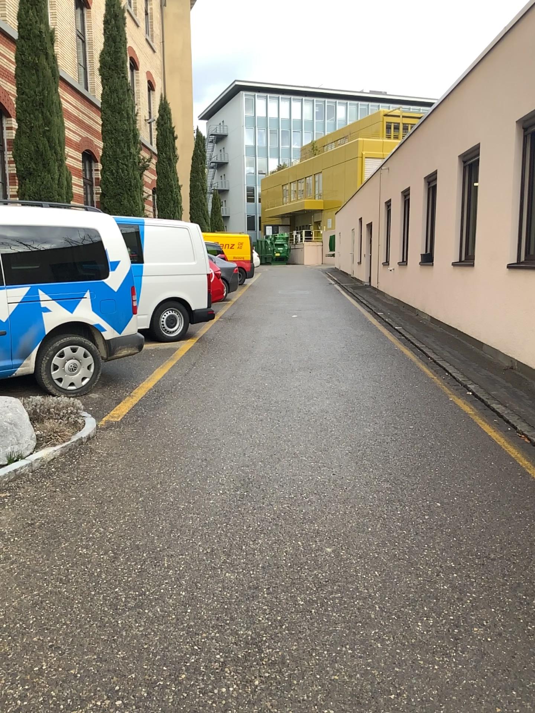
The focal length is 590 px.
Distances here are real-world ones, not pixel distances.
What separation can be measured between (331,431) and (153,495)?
67.0 inches

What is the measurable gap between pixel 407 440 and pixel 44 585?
2.88m

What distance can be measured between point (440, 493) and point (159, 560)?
1823 millimetres

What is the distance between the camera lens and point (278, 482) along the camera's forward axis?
12.7 ft

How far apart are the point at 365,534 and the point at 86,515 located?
1553 millimetres

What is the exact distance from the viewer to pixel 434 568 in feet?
9.41

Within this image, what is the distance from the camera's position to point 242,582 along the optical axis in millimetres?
2721

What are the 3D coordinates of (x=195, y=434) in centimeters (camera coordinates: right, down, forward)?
(-56, 68, 466)

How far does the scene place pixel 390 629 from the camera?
2.41 meters

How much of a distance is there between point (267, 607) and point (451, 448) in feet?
7.92

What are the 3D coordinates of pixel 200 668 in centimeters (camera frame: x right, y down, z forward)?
(-24, 117, 217)

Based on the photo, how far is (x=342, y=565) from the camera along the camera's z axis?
2879 millimetres

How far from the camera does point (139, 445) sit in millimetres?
4414

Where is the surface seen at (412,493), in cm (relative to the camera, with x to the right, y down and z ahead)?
(92, 91, 372)

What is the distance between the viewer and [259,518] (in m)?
3.36

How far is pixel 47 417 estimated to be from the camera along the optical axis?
14.5ft

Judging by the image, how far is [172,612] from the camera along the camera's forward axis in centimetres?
249

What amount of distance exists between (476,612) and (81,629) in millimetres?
1646
